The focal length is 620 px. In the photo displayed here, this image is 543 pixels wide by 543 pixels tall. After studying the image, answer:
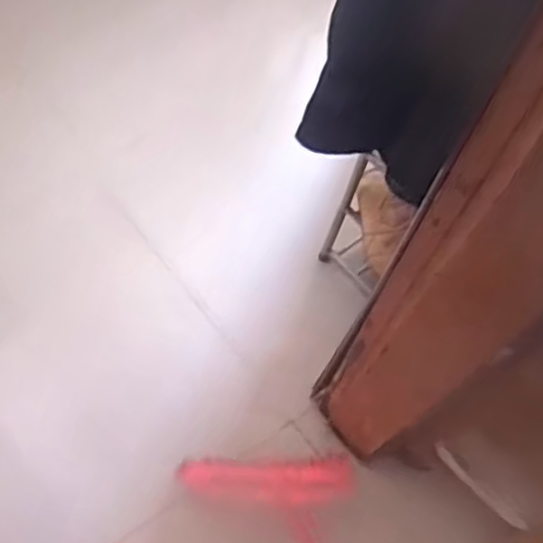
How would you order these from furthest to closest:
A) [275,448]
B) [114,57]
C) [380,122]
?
[114,57] → [275,448] → [380,122]

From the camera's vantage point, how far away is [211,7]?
1.763 m

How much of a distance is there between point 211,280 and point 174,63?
1.940 ft

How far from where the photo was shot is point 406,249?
2.651 ft

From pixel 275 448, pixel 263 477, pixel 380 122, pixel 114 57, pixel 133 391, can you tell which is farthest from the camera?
pixel 114 57

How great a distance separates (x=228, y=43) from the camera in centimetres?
171.1

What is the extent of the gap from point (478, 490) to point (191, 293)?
715 mm

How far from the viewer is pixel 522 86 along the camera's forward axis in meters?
0.600

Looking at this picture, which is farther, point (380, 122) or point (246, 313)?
point (246, 313)

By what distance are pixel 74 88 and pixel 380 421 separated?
44.15 inches

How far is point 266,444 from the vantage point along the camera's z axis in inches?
50.48

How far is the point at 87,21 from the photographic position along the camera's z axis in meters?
1.719

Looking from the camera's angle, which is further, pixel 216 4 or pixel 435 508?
pixel 216 4

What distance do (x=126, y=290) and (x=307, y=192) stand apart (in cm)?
46.1

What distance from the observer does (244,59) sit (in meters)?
1.688

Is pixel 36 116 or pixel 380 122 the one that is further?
pixel 36 116

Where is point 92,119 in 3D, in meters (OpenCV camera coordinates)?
(-0.446, -0.366, 1.573)

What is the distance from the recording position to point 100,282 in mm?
1483

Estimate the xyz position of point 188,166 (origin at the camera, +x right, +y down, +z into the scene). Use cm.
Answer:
(-20.6, -23.9, 154.5)

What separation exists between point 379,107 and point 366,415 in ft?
1.589

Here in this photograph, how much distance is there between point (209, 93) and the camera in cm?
164.2

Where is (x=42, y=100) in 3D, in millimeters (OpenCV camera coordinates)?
(-570, -418, 1568)

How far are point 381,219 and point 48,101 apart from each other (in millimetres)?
884
